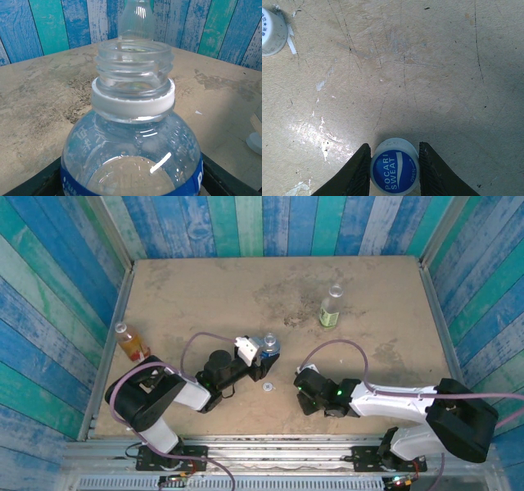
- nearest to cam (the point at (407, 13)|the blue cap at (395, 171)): the blue cap at (395, 171)
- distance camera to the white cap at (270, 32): 0.103 metres
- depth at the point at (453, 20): 0.105 metres
